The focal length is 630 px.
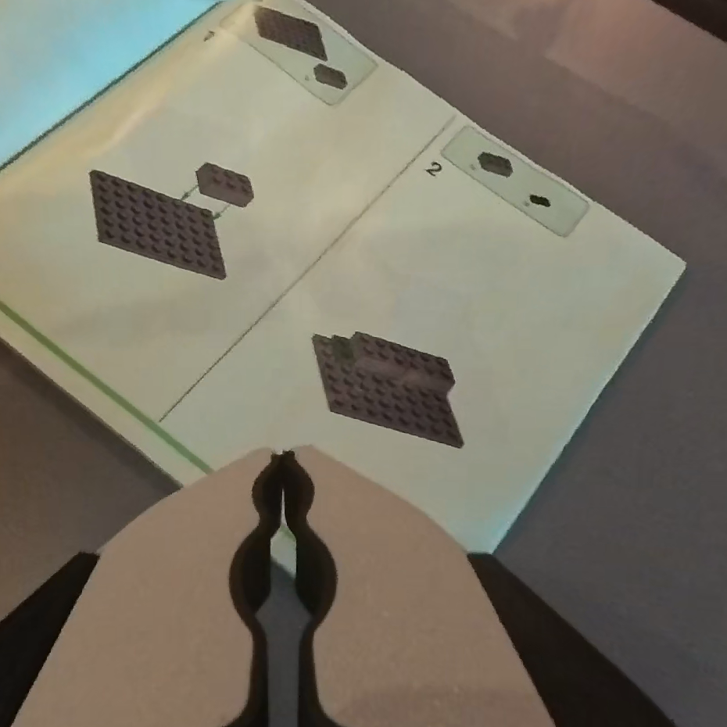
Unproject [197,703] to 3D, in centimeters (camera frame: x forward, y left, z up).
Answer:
(6.4, 1.9, -3.9)

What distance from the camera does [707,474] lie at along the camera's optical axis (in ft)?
0.69

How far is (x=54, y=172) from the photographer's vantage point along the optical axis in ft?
0.70

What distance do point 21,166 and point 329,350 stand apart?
11.8cm

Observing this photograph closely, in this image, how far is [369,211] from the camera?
234 millimetres

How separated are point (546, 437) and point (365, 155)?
0.12m

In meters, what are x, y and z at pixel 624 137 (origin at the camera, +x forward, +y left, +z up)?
(0.281, -0.097, 0.080)

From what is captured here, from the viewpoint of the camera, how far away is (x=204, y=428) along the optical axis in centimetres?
18.0

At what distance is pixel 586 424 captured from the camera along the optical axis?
0.21 metres

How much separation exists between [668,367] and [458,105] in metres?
0.13

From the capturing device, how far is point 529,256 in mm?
239

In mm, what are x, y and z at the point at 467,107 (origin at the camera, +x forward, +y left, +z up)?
(272, -36, 92)

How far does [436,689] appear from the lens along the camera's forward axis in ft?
0.23

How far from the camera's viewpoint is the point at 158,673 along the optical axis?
0.07 m

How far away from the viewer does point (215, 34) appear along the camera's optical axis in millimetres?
259
